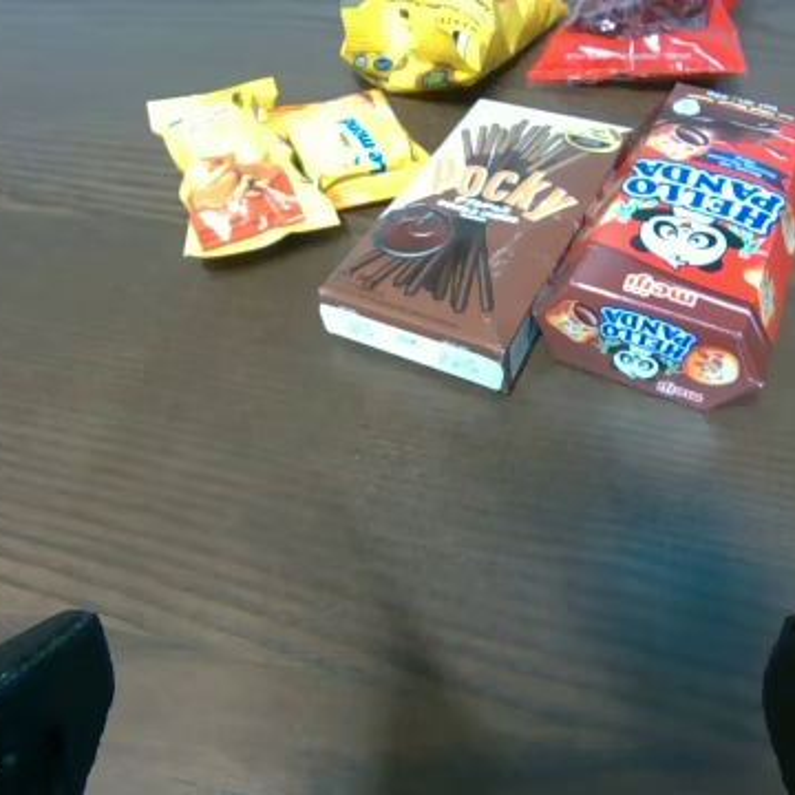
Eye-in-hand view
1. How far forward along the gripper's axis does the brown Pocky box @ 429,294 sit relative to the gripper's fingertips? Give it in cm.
18 centimeters
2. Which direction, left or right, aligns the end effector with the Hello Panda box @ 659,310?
right
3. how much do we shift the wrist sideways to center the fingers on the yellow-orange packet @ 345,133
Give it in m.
0.04 meters left
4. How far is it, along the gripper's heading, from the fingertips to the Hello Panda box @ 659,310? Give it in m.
0.15 meters
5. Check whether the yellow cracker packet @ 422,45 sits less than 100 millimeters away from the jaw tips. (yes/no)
no
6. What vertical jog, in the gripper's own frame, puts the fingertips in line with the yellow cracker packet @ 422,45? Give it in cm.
7 centimeters up
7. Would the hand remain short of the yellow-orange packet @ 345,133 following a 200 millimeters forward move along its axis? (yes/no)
yes
